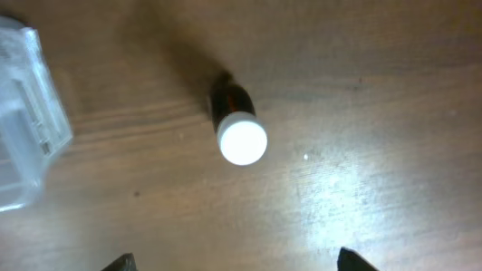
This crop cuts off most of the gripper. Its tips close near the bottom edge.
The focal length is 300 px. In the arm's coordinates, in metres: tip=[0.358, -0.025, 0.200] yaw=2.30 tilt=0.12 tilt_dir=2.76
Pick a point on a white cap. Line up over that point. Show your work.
White cap: pixel (241, 132)
Spot straight below the gripper: (204, 119)
Error right in the image ≈ 0.020 m
Error up in the image ≈ 0.017 m, after correcting for the viewing angle (in raw pixels, the point is below the landing spot)
Image right, in the arm's axes = (cos(yaw), sin(yaw)) = (cos(2.30), sin(2.30)) = (-0.666, 0.746)
Image up, in the arm's axes = (-sin(yaw), cos(yaw)) = (-0.746, -0.666)
Move = error right · image right + error up · image up = 0.020 · (-0.666, 0.746) + 0.017 · (-0.746, -0.666) = (-0.026, 0.004) m
Goal = tip + move = (0.358, -0.025) + (-0.026, 0.004) = (0.332, -0.021) m
Length of the move = √((-0.026)² + 0.004²) = 0.026 m
Lined up already (within 0.02 m)? 0.026 ≥ 0.02, so no
